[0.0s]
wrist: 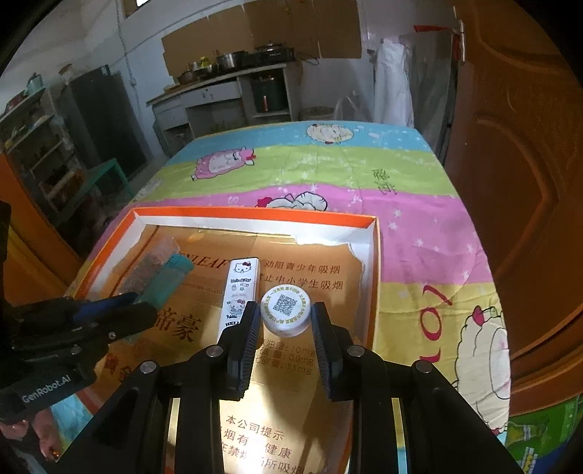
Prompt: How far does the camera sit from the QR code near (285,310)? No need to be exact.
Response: About 0.12 m from the camera.

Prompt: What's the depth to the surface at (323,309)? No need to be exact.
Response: 0.11 m or so.

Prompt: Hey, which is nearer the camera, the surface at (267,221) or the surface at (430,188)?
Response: The surface at (267,221) is nearer.

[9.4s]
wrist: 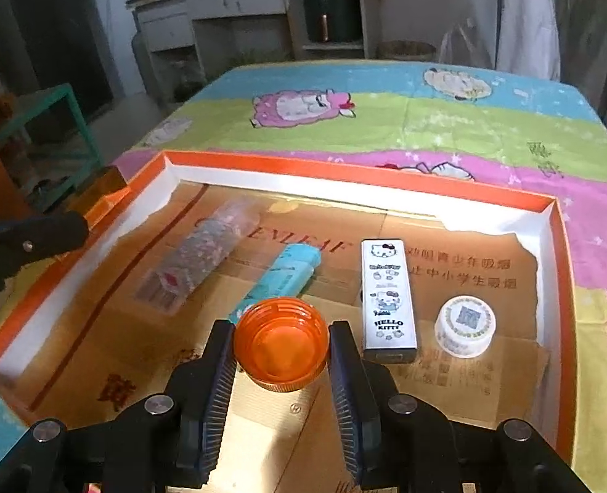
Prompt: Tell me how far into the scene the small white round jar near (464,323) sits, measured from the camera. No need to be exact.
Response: That's 0.17 m.

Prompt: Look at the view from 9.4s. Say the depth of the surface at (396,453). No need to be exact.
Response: Roughly 0.07 m.

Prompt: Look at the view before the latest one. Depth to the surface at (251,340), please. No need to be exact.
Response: I'd estimate 0.09 m.

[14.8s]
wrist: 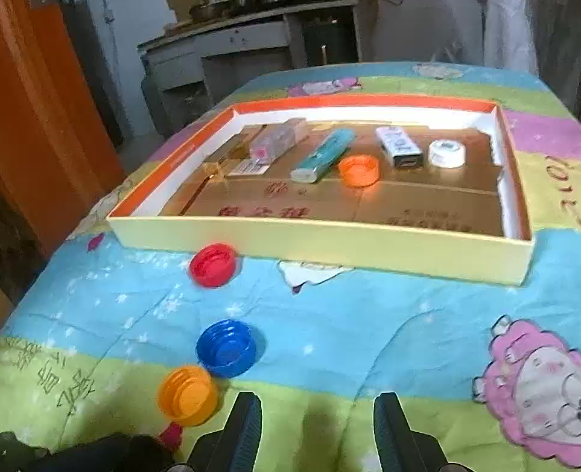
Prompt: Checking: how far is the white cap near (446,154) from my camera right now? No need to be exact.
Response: 0.28 m.

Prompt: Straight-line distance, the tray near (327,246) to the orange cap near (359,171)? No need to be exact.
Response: I'd say 0.09 m.

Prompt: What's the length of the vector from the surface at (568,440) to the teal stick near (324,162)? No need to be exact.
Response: My estimate is 0.26 m.

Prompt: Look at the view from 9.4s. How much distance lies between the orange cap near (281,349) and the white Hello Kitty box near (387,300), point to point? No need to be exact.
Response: That's roughly 0.08 m.

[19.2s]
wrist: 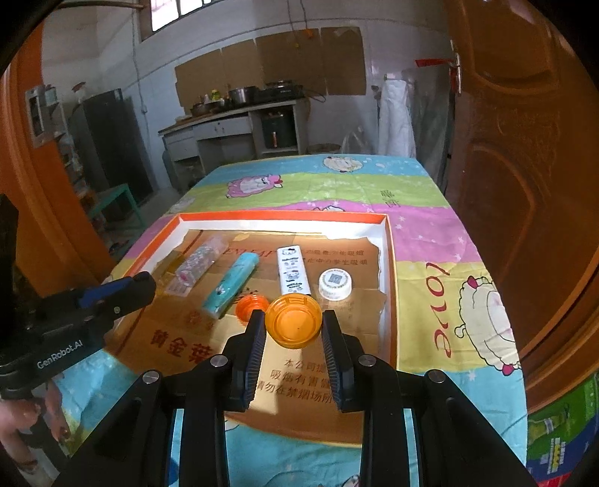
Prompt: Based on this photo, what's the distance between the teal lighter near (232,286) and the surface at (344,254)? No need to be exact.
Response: I get 0.12 m.

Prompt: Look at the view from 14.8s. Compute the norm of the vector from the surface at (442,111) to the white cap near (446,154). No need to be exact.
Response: roughly 0.10 m

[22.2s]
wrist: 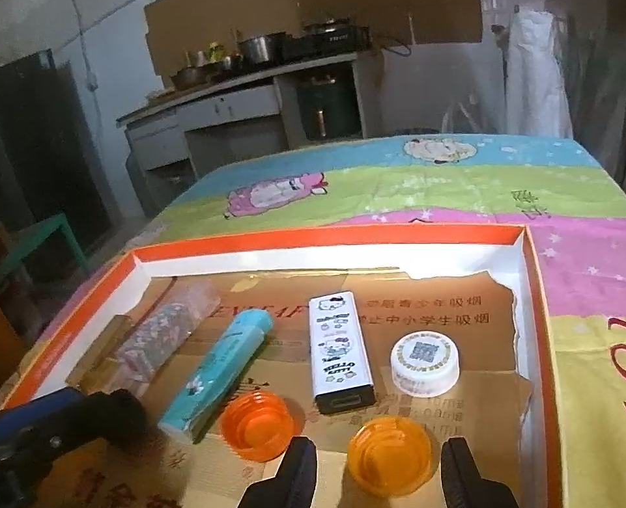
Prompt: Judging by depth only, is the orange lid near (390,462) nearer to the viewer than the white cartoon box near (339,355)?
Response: Yes.

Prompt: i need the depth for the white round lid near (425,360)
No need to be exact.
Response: 0.16 m, roughly.

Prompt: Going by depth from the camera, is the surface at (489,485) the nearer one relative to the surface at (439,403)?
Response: Yes.

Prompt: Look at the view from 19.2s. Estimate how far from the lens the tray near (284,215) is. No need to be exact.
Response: Roughly 0.28 m from the viewpoint.

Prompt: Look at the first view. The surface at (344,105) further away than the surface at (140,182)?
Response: No.

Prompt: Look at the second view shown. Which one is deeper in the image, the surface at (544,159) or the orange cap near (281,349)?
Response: The surface at (544,159), I'd say.

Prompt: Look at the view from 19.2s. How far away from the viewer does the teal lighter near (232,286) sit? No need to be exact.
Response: About 0.22 m from the camera.

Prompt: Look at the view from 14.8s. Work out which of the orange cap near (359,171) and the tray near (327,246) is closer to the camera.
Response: That would be the tray.

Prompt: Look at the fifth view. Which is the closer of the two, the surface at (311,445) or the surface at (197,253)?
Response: The surface at (311,445) is the nearer one.

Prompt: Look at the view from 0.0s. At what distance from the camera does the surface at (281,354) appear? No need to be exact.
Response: Estimated at 0.14 m.

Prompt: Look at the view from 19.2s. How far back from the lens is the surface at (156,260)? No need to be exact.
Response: I'd estimate 0.28 m.

